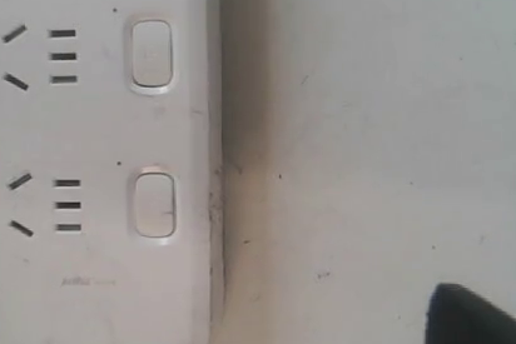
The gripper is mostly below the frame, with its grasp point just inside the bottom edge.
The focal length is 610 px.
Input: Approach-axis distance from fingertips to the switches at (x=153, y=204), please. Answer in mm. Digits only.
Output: 49
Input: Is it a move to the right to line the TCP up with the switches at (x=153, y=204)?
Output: no
